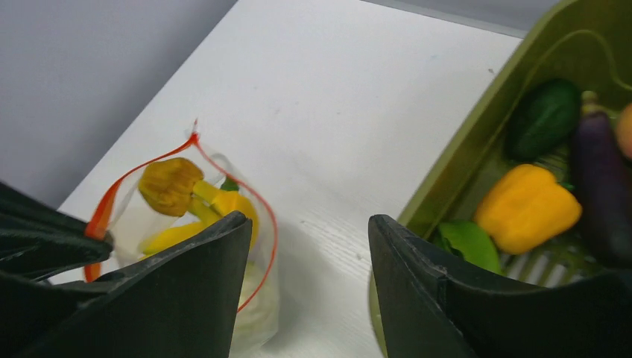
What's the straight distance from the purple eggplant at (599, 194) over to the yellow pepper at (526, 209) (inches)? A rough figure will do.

roughly 3 inches

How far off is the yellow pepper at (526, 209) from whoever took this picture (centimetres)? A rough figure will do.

That's 29 centimetres.

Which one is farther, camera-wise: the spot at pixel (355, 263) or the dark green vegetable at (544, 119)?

The more distant is the spot at pixel (355, 263).

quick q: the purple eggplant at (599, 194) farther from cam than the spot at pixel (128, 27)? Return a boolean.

False

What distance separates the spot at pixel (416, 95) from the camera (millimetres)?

Approximately 474 millimetres.

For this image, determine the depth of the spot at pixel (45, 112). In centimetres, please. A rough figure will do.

The camera is 54 centimetres from the spot at pixel (45, 112).

